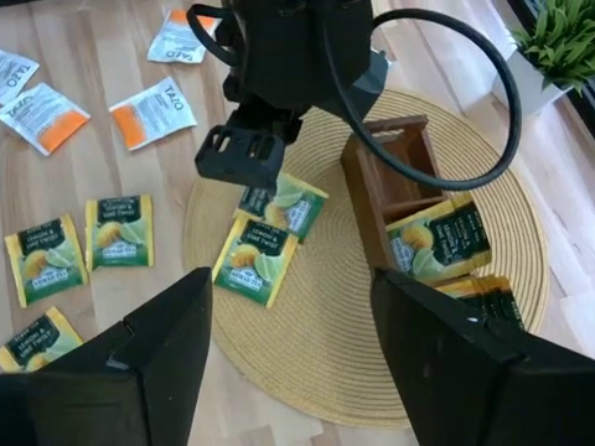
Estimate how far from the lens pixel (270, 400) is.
approx. 360mm
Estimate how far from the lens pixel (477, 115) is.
approx. 491mm
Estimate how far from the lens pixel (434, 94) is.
approx. 493mm
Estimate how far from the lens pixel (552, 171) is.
approx. 477mm
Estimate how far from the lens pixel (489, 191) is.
approx. 457mm
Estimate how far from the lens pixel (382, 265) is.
approx. 379mm
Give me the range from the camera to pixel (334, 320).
approx. 390mm
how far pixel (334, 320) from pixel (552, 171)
approx. 306mm
